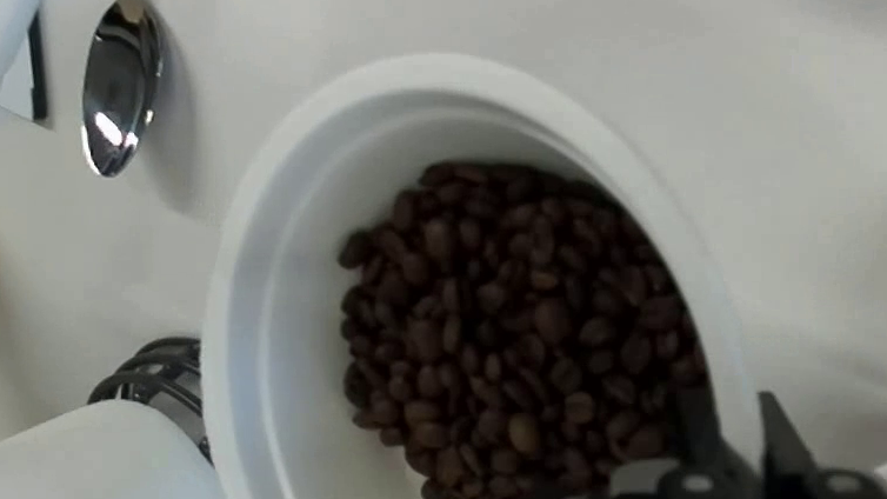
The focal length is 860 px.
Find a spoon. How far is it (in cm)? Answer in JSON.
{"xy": [122, 74], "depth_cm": 35.1}
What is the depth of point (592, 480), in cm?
20.2
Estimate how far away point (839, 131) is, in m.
0.24
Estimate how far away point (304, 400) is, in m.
0.22
